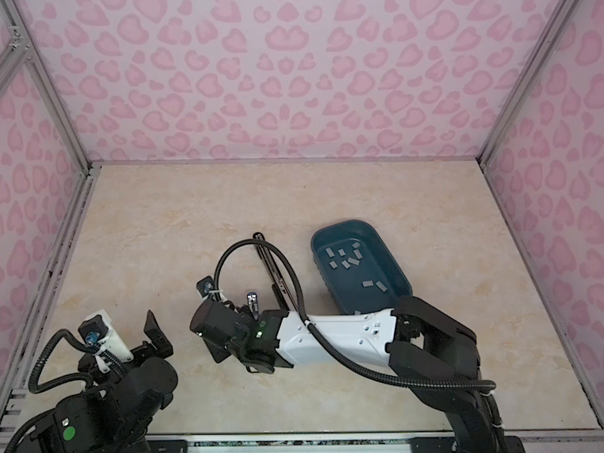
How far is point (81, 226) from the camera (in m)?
1.104
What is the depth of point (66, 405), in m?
0.549
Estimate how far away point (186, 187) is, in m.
1.188
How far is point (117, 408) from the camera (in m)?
0.559
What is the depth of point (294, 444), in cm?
77.8
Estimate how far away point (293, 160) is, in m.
1.244
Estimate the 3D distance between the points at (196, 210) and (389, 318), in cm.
70.2
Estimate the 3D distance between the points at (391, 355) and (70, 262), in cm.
83.1
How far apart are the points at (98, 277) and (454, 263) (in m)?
0.859
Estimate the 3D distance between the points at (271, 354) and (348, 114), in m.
0.744
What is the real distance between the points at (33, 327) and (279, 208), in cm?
65.0
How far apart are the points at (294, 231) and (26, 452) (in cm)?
71.2
